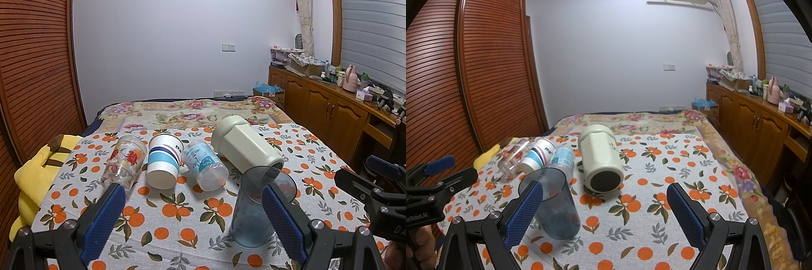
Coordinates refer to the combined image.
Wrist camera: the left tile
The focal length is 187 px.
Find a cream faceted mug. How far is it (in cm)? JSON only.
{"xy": [246, 147], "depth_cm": 31.4}
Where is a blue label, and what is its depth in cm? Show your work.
Position in the image: (204, 165)
Opposite edges: (186, 165), (212, 149)
Span in the image = √((212 − 186)² + (165 − 149)²) = 31 px
Physical span ≈ 5.2 cm
Distance from the camera = focal length × physical span / span in the image = 187 × 5.2 / 31 = 31.4 cm
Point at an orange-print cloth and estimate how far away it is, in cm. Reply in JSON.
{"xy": [184, 266], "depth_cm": 18.9}
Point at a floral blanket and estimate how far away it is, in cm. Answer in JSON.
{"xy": [196, 112], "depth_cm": 132.1}
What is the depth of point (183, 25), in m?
1.89
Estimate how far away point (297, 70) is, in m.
1.71
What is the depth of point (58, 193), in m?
0.27
